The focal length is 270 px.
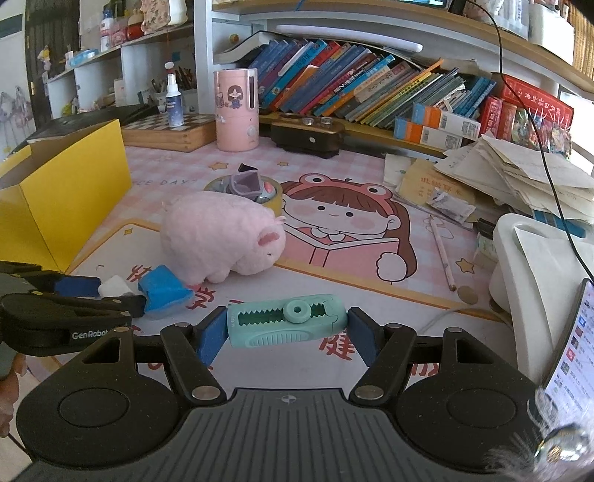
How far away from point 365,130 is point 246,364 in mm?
508

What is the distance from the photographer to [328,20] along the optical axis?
1.602 feet

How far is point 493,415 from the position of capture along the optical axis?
3.9 cm

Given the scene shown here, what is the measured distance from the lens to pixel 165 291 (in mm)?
201

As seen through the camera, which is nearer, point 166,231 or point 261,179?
point 166,231

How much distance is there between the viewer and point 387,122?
0.53 metres

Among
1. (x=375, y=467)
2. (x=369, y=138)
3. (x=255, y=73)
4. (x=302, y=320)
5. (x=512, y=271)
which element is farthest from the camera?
(x=369, y=138)

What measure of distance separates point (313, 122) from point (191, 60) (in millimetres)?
687

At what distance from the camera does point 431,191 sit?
0.38 m

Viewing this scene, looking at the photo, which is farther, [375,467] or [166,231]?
[166,231]

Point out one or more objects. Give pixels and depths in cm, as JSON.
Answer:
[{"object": "pink plush pig", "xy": [223, 237], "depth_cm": 20.8}, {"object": "pink cylindrical holder", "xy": [236, 111], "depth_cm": 45.1}, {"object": "mint-green correction tape dispenser", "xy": [286, 324], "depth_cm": 13.2}]

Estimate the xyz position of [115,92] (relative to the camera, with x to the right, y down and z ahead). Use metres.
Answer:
(-0.653, -0.588, 0.788)

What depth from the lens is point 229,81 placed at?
0.42m

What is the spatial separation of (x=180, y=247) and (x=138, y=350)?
5.16 inches

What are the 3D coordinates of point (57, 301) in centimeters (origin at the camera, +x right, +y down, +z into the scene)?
(-13.6, 3.3, 12.1)

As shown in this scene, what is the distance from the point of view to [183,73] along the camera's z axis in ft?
2.40

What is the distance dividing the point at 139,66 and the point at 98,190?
74.0 cm

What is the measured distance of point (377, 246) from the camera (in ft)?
0.94
